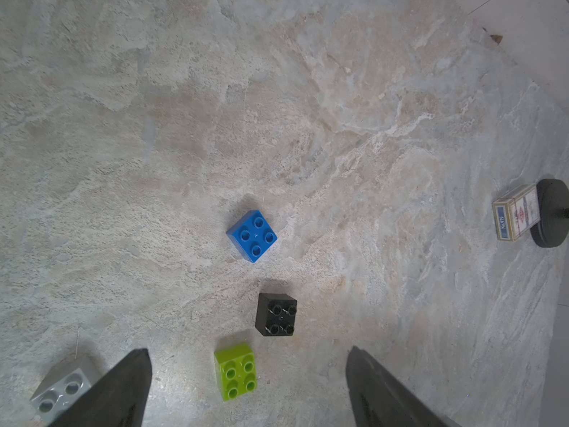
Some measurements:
1. How much more must the gripper move forward for its fingers to be level with the blue brick seen at (x=250, y=234)?
Estimated 4 inches.
2. Estimate the sideways and vertical offset of the lime green brick seen at (x=236, y=373) from the gripper's line of sight.
0 inches to the left and 4 inches down, roughly.
3. Does the hand's line of travel pass the blue brick seen at (x=250, y=234) at a distance of 1.3 inches or less?
yes
